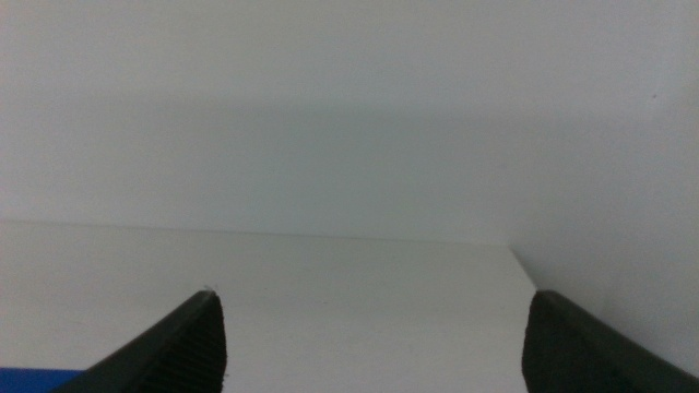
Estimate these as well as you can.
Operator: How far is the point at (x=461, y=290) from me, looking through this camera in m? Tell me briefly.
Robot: Estimated at 0.551 m.
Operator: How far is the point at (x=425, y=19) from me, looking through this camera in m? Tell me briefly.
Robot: Estimated at 0.574 m.
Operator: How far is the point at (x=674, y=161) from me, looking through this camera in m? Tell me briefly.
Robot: Estimated at 0.580 m.
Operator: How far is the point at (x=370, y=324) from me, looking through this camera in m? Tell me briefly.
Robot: Estimated at 0.481 m.
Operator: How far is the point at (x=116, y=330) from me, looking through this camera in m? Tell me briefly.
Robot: Estimated at 0.454 m.
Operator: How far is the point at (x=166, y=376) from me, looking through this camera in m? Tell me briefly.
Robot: Estimated at 0.084 m.
